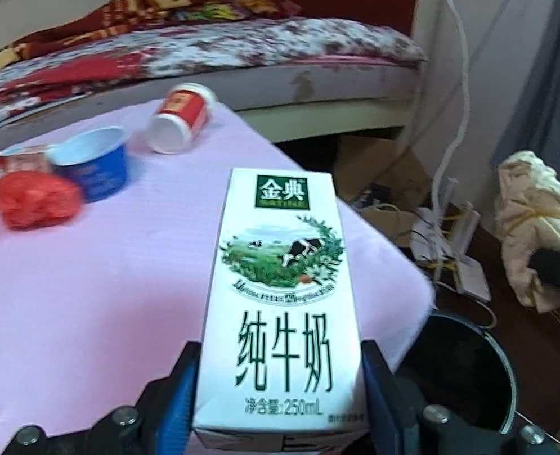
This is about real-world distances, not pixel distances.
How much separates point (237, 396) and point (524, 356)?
88.9 centimetres

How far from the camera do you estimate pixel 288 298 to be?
0.387 feet

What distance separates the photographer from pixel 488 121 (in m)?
0.83

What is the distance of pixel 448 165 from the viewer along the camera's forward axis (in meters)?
1.01

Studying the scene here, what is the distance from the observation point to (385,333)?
21.3cm

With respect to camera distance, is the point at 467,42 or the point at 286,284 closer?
the point at 286,284

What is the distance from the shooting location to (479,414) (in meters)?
0.42

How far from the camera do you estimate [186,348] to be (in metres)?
0.10

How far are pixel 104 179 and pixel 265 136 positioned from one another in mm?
555

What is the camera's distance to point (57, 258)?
24.6 centimetres

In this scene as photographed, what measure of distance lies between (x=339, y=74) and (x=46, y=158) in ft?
2.32

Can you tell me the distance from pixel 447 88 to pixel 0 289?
3.717 feet

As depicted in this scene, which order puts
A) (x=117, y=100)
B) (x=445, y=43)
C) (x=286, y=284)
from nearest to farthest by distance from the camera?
1. (x=286, y=284)
2. (x=117, y=100)
3. (x=445, y=43)

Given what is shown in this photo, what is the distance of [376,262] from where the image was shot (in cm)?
25.0

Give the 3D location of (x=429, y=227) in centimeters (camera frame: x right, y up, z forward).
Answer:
(42.7, 0.7, 92.3)

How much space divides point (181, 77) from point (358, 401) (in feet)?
2.17

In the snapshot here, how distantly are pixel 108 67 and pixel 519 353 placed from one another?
1.12 m

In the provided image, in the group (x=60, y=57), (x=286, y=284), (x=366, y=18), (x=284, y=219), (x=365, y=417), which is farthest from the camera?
(x=366, y=18)

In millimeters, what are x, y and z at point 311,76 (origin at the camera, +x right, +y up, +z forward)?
(74, 360, 764)

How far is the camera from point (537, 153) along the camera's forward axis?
0.60m

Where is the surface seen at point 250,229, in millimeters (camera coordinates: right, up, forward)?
(-12, -1, 143)

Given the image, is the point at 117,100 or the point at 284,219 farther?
the point at 117,100
